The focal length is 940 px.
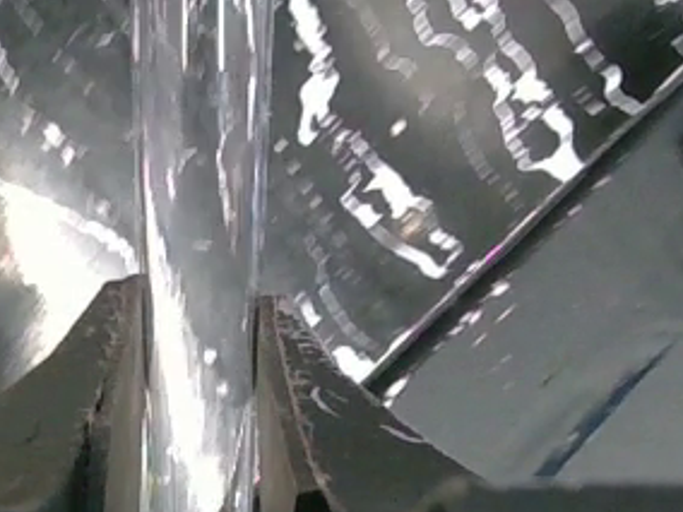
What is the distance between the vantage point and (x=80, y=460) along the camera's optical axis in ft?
0.262

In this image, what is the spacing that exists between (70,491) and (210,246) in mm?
70

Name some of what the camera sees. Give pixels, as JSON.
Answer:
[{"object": "thin clear tube", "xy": [205, 20]}]

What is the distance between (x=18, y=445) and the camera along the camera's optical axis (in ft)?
0.270

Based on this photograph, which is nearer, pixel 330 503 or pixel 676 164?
pixel 330 503

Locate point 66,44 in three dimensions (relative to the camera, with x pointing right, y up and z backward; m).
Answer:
(-0.079, 0.060, -0.258)

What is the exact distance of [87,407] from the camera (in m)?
0.093

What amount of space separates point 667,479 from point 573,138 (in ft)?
0.427

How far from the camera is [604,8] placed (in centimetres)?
34.5

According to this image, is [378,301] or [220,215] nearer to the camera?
[220,215]

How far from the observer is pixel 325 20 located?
0.969 feet

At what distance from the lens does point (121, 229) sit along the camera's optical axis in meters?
0.265

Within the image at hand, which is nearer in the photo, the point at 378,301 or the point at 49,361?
the point at 49,361

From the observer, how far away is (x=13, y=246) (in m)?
0.251

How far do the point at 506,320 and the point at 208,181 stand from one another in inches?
8.07

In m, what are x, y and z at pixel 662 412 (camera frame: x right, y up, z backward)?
(0.111, -0.054, -0.348)

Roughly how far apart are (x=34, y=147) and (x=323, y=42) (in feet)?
0.319

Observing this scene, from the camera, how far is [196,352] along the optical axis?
13.9 cm
